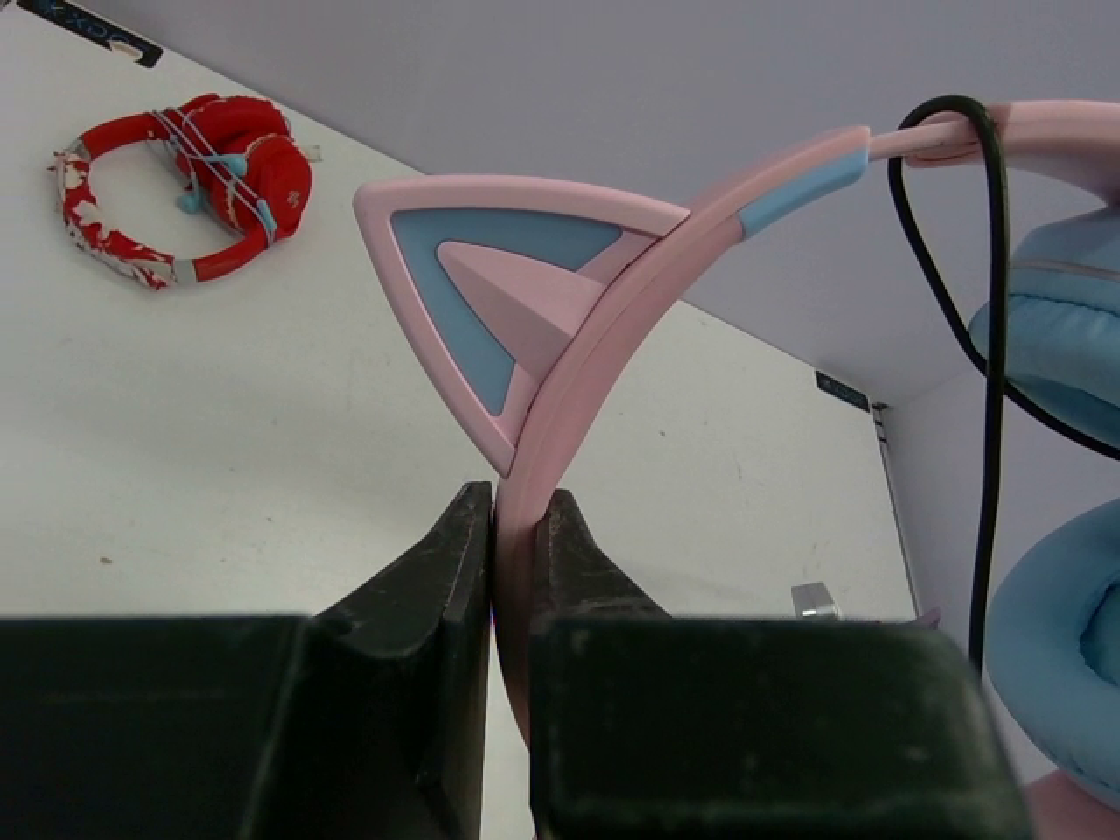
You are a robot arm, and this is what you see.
The headphones at (231, 147) is approximately 192 mm in width.
From where the picture was taken, the cat ear at (496, 266) is about 107 mm away.
The depth of the headphones at (231, 147) is 569 mm.
The headphones at (231, 147) and the pink cat-ear headband at (527, 284) are 570 mm apart.
